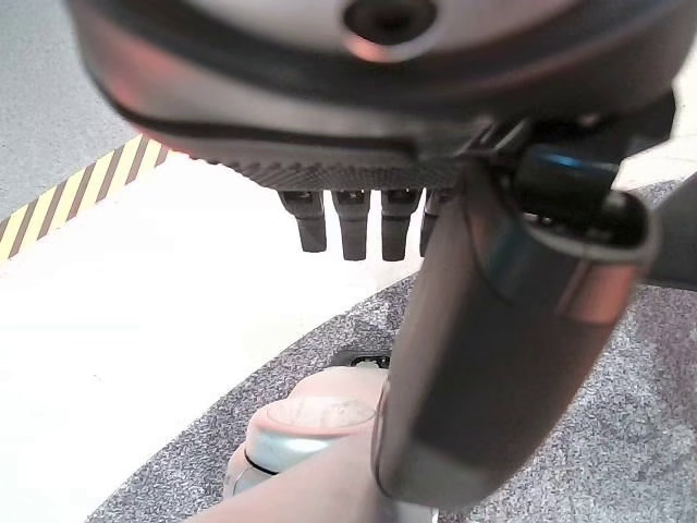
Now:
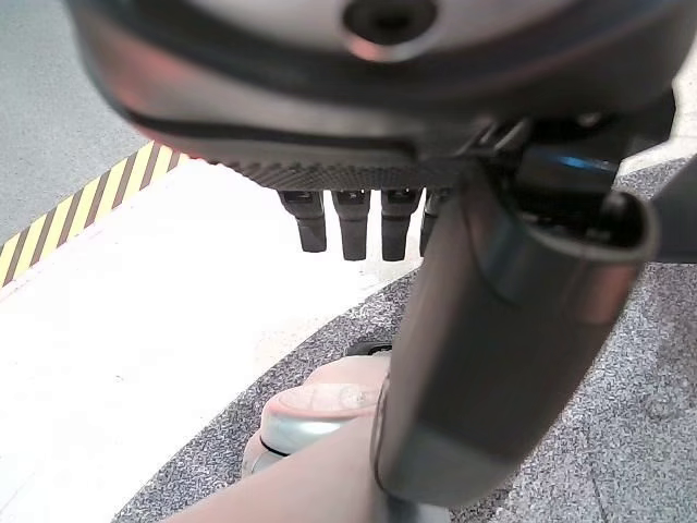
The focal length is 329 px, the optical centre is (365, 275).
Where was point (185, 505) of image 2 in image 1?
[159, 509]
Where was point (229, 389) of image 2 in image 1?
[209, 393]
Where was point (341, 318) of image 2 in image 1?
[326, 325]
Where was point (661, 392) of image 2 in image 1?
[640, 412]
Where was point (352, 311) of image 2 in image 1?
[338, 318]
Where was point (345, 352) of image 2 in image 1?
[329, 361]
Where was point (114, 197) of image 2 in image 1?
[99, 190]
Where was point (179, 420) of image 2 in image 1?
[156, 423]
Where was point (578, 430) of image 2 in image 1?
[557, 447]
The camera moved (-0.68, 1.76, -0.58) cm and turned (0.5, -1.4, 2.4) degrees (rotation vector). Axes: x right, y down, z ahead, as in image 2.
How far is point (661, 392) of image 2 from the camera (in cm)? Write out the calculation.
Same point in image 1: (640, 412)
Lens distortion: small
Corrected for the turn = (640, 412) rotated by (-0.5, 1.4, -2.4) degrees = (661, 406)
Disparity in y = 406 - 392 = 14 px
Pixels from centre = 406 - 275 = 131 px
Depth = (focal length * move down - pixels from centre * move ahead) / disparity = (329 * 1.76 - 131 * (-0.58)) / 14 = (579.04 - (-75.98)) / 14 = 655.02 / 14 = 46.8 cm
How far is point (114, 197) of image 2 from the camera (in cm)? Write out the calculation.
Same point in image 1: (99, 190)
Lens distortion: small
Corrected for the turn = (99, 190) rotated by (-0.5, 1.4, -2.4) degrees = (109, 205)
Disparity in y = 205 - 197 = 8 px, too small to triangulate
Depth: about 62.4 cm
